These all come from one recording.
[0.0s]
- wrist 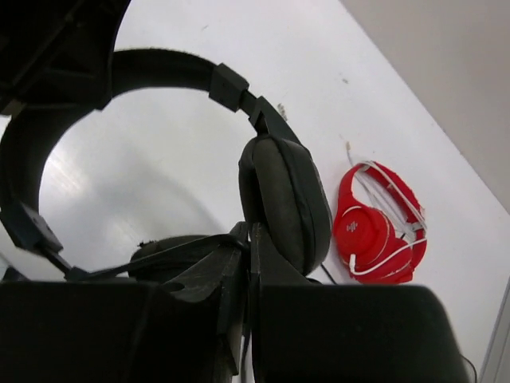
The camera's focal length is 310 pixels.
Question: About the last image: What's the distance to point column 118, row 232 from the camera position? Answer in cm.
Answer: The camera is 35.0 cm from point column 118, row 232.

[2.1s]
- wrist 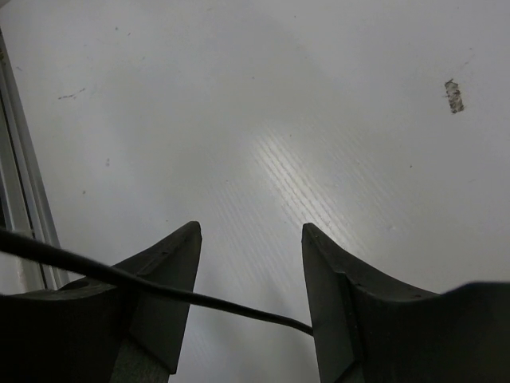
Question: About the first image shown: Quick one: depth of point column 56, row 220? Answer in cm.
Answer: 32.8 cm or so.

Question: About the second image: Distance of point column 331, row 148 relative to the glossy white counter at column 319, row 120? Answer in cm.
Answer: Just about 3.1 cm.

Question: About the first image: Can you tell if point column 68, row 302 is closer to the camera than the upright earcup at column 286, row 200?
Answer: Yes

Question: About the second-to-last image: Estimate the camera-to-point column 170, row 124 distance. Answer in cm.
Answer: Approximately 41.0 cm.

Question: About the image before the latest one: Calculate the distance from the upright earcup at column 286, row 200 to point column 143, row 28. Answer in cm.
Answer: ~39.6 cm

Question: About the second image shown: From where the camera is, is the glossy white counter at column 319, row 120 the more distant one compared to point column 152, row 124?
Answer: No

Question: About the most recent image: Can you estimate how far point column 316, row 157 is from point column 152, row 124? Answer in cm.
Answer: approx 18.1 cm

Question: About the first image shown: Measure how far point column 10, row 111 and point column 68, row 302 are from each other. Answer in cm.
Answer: Close to 13.8 cm.

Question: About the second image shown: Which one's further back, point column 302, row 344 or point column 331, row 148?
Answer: Farther: point column 331, row 148

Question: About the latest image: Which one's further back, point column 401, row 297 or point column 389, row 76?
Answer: My answer is point column 389, row 76.

